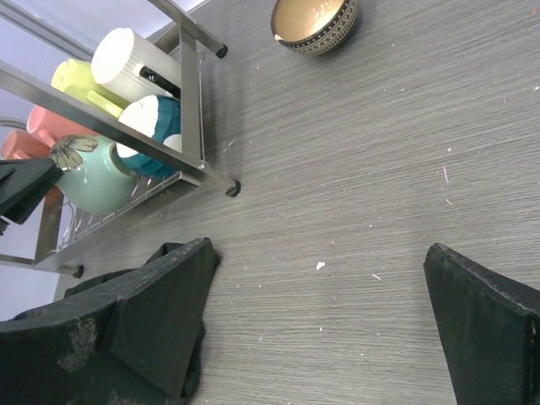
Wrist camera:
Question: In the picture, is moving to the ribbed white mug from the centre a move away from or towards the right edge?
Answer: away from

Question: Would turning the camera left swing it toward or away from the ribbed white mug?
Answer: toward

